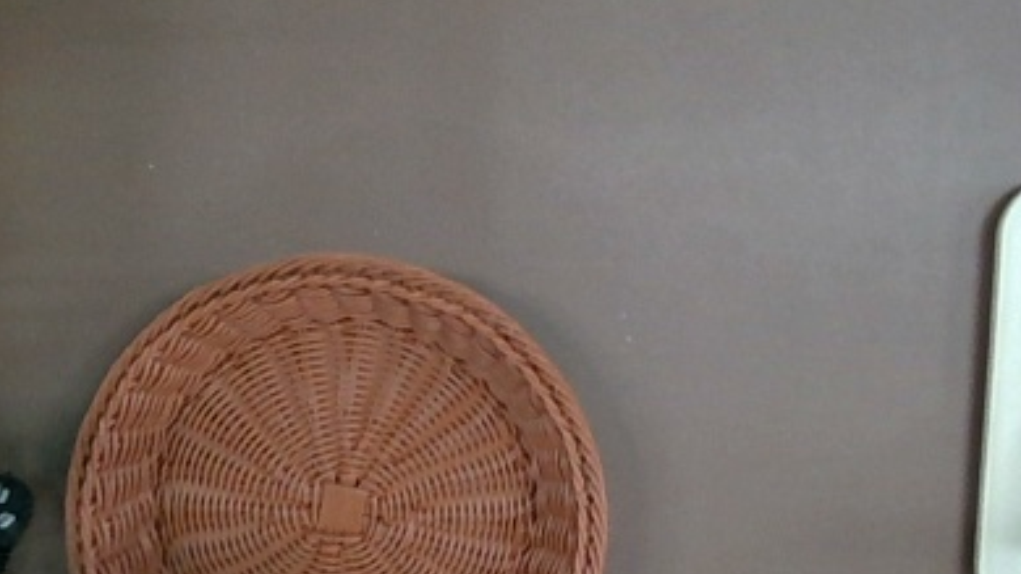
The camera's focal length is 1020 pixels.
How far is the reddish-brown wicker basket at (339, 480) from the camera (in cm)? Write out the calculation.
Physical span ≈ 28.8 cm
Edges: (69, 516), (606, 516)
Apparent span = 606 - 69 = 537 px
Distance = focal length * physical span / apparent span = 1020 * 28.8 / 537 = 54.7 cm
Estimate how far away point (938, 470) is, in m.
0.616
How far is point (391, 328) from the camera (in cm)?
57.3
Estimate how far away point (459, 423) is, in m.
0.582
